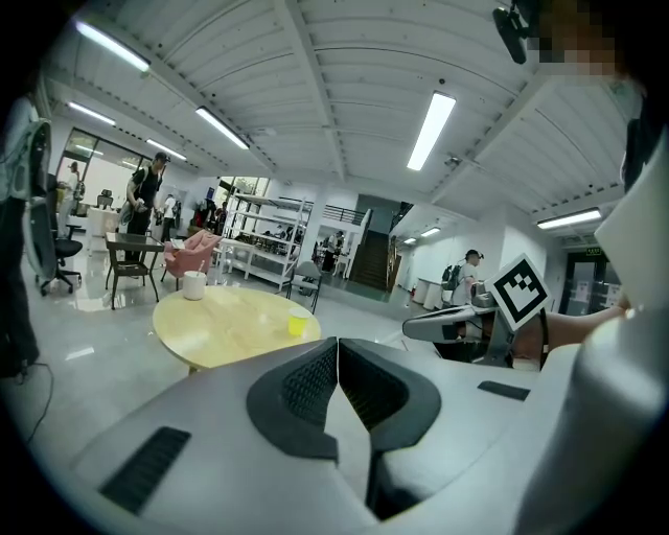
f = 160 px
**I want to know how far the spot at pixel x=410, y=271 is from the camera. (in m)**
4.777 meters.

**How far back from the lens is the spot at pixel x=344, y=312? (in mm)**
2957 millimeters.

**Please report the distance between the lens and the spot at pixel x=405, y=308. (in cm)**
346.1 centimeters.

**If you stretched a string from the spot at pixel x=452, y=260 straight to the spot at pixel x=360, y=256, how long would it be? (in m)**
2.600 meters.

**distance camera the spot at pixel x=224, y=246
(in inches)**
94.2 inches.

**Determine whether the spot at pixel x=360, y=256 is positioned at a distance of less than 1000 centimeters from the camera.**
Yep.

